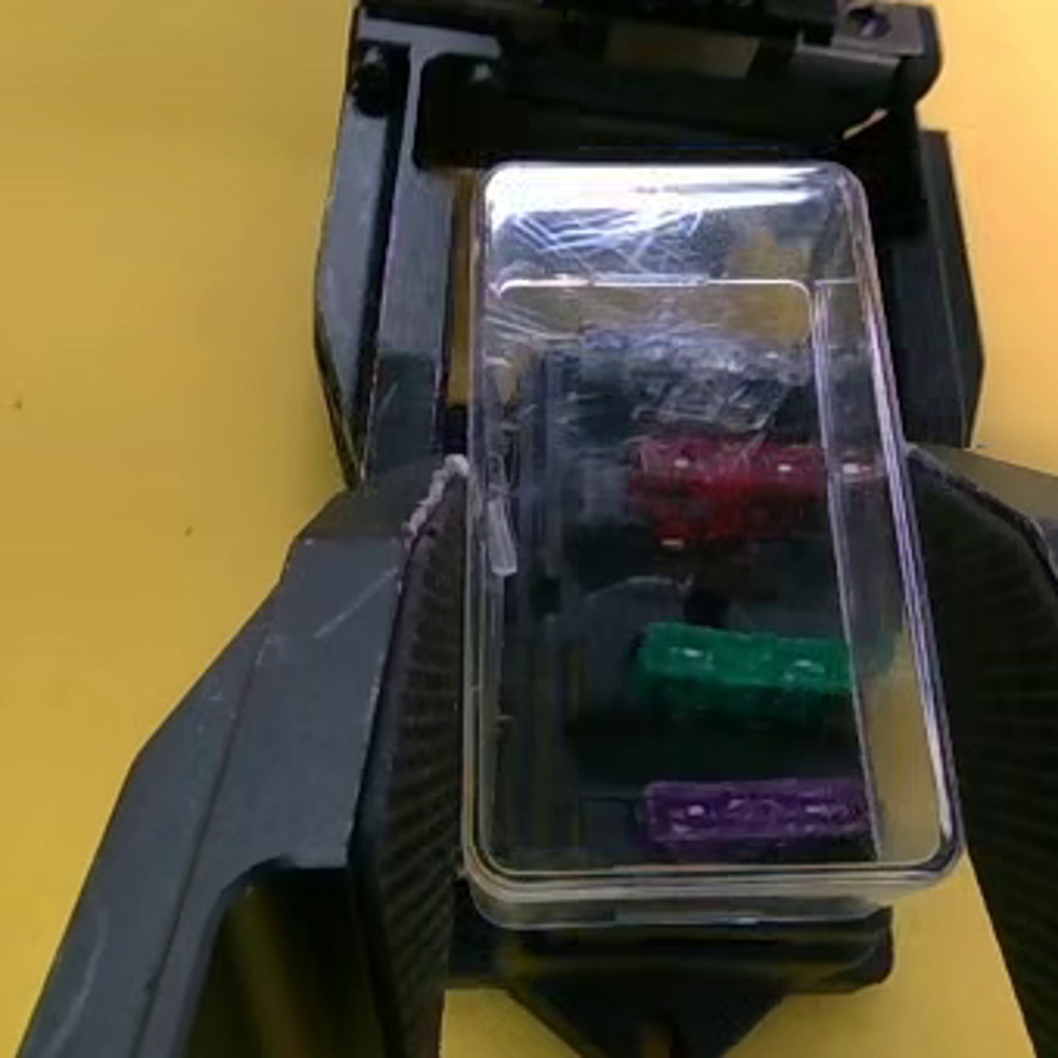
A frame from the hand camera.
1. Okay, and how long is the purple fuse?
I'd put the purple fuse at 0.7 inches.
